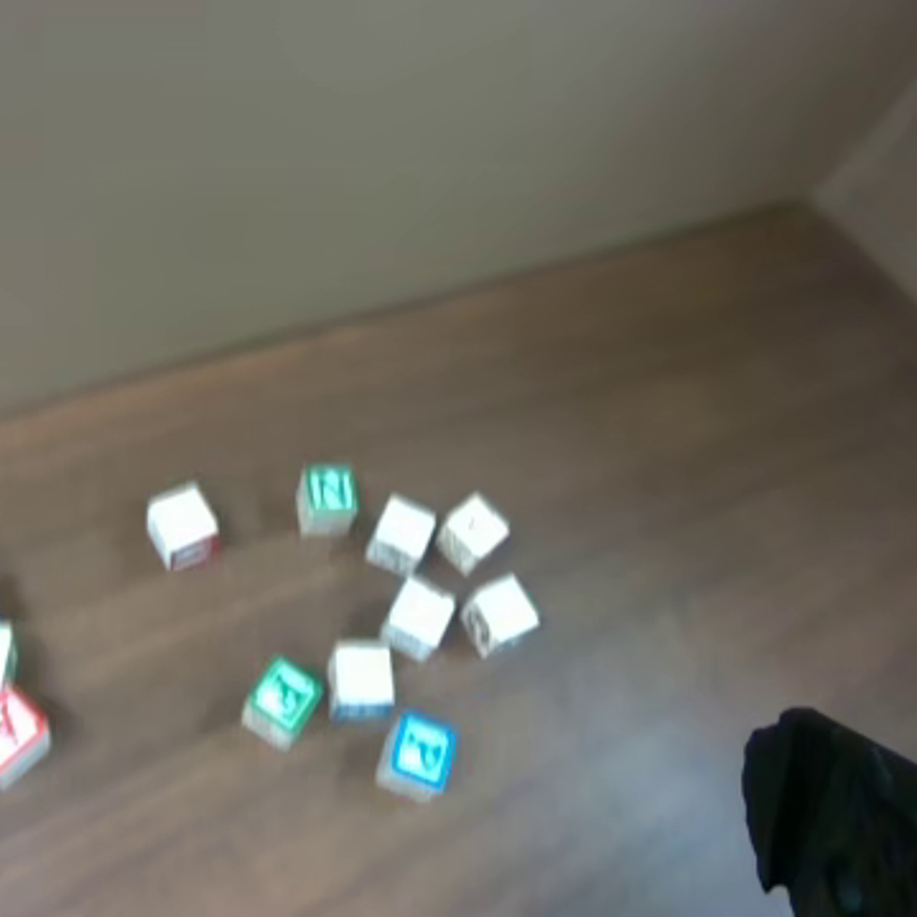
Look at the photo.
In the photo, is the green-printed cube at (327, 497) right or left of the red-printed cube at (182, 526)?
right

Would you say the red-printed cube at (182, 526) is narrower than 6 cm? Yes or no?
Yes

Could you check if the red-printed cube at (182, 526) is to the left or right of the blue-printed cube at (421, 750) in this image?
left

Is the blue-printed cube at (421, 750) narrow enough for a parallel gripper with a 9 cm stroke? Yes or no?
Yes

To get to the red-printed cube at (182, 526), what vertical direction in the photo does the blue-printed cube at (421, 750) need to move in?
up

